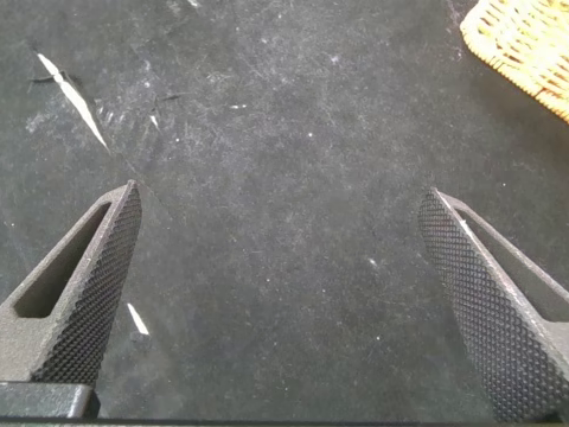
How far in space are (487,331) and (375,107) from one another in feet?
0.615

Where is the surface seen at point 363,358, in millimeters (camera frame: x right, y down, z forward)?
(41, 76, 205)

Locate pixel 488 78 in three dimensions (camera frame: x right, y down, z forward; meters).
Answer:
(0.129, -0.085, 0.255)

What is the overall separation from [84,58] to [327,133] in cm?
19.1

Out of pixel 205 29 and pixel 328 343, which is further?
pixel 205 29

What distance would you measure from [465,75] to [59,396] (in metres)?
0.276

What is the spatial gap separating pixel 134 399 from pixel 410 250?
0.570 ft

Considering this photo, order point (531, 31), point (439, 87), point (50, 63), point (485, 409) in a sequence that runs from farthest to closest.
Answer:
1. point (50, 63)
2. point (439, 87)
3. point (531, 31)
4. point (485, 409)

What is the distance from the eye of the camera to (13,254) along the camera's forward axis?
0.230m

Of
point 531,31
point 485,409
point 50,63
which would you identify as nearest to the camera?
point 485,409

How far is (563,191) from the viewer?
0.746ft

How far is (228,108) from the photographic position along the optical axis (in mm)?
259

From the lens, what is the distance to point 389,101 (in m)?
0.254

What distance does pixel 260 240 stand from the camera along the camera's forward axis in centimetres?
22.9

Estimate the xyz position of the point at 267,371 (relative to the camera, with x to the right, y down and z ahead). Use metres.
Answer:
(-0.010, 0.085, 0.205)

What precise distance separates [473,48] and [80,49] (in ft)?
0.914

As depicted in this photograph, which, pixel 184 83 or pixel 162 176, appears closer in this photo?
pixel 162 176

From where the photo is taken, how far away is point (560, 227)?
0.725 feet

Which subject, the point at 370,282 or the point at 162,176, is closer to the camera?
the point at 370,282

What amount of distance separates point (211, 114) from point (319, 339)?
15.9cm

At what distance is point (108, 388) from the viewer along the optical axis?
0.205 meters

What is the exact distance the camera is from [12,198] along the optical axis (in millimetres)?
243

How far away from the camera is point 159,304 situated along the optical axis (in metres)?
0.219
